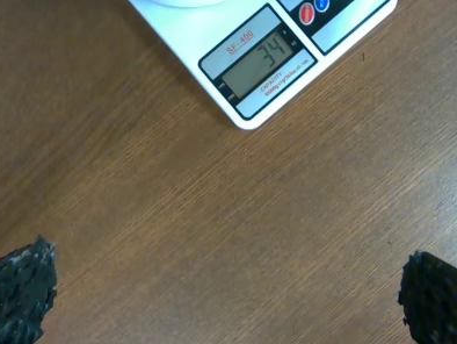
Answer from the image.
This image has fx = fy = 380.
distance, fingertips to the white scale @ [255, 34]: 8 inches
